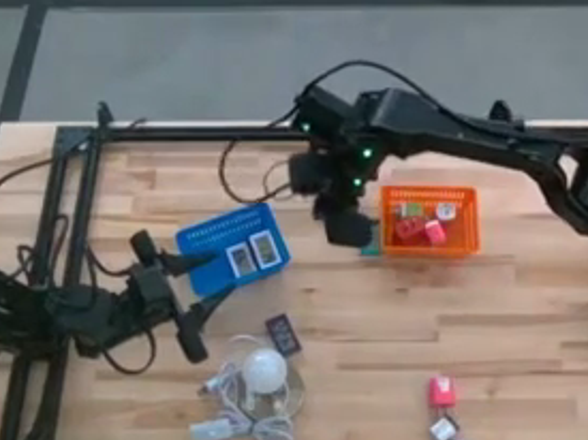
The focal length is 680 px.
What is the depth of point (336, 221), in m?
0.92
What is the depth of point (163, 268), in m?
0.91
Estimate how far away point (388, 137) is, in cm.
80.3
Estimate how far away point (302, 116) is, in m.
0.86
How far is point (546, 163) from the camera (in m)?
0.73
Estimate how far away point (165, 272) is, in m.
0.92
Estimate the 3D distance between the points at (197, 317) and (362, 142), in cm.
30.7
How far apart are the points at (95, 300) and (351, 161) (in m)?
0.36
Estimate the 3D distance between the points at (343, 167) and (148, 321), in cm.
32.0
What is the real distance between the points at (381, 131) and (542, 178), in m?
0.19
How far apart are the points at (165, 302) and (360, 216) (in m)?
0.28
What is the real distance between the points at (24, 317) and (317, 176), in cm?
40.6
